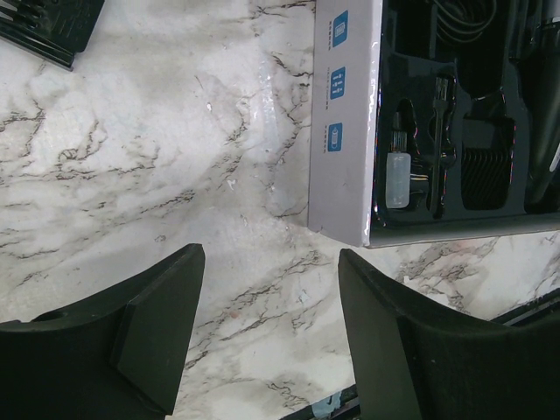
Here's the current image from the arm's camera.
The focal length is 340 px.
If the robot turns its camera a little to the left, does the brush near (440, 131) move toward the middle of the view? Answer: no
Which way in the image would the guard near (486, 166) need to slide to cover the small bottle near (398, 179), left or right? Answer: left
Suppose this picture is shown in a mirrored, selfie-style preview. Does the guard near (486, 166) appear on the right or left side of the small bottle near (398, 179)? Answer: left
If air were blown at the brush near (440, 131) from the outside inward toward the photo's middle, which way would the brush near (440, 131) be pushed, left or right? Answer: left
